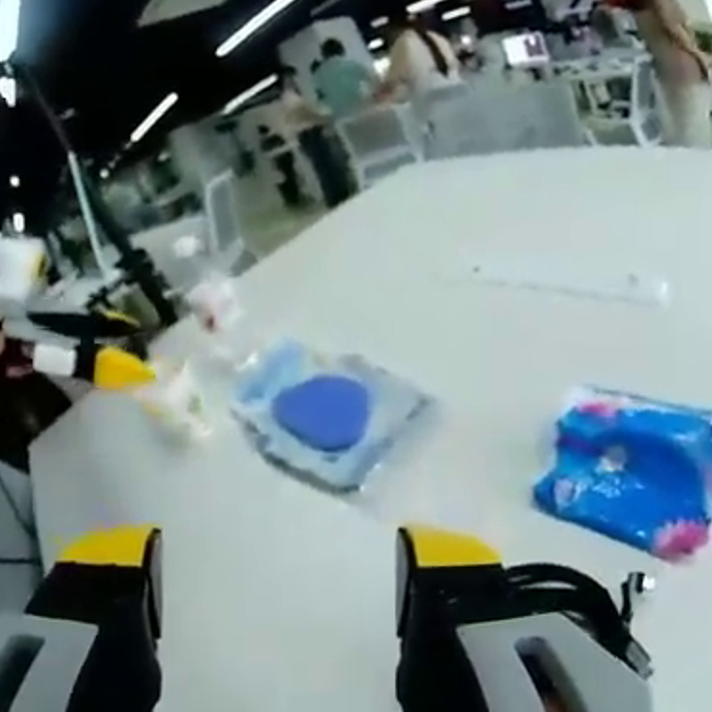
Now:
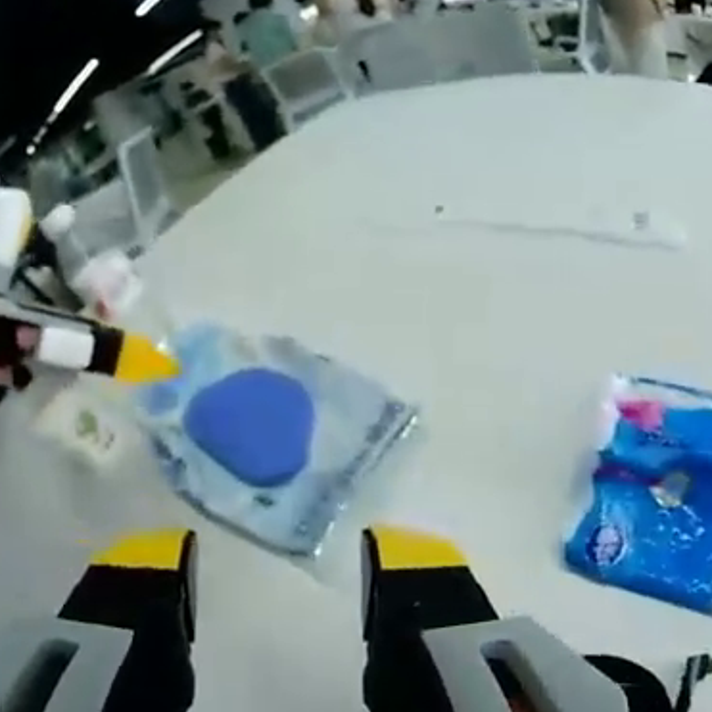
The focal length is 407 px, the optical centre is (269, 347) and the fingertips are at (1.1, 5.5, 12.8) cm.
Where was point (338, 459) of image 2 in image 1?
[385, 432]
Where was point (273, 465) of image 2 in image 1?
[338, 437]
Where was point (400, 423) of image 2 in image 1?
[429, 410]
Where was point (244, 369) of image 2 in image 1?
[321, 375]
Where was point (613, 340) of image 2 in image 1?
[586, 363]
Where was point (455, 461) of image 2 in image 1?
[464, 436]
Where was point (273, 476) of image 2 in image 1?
[337, 445]
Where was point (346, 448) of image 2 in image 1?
[391, 425]
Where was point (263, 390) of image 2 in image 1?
[334, 389]
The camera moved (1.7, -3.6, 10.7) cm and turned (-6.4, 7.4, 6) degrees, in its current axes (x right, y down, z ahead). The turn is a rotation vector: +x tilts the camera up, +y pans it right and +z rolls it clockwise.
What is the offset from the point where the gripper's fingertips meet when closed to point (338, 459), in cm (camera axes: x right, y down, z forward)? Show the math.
Match in image 1: (385, 432)
Lens distortion: small
With the camera's turn undone = (385, 432) rotated by (6.4, -7.4, -6) degrees = (334, 374)
Disparity in y = 374 - 459 = -85 px
Pixels from centre = 374 - 347 = 27 px
Depth = (focal length × move down - pixels from centre × move ahead) / disparity = (407 × (-3.6) - 27 × 10.7) / (-85) = (-1465.2 - 288.9) / (-85) = -1754.1 / (-85) = 20.6 cm
Right of the camera ≈ 3.6 cm
Down from the camera ≈ 5.9 cm
Offset = (right, down, depth) - fingertips = (3.6, 5.9, 20.6) - (1.1, 5.5, 12.8) = (2.5, 0.4, 7.8) cm
Between the fingers? no
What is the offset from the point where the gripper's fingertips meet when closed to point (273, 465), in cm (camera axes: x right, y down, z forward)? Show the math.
Match in image 1: (338, 437)
Lens distortion: small
With the camera's turn undone = (338, 437) rotated by (6.4, -7.4, -6) degrees = (290, 385)
Disparity in y = 385 - 465 = -80 px
Pixels from centre = 385 - 347 = 38 px
Depth = (focal length × move down - pixels from centre × move ahead) / disparity = (407 × (-3.6) - 38 × 10.7) / (-80) = (-1465.2 - 406.6) / (-80) = -1871.8 / (-80) = 23.4 cm
Right of the camera ≈ 0.2 cm
Down from the camera ≈ 7.0 cm
Offset = (right, down, depth) - fingertips = (0.2, 7.0, 23.4) - (1.1, 5.5, 12.8) = (-0.9, 1.5, 10.6) cm
Between the fingers? no
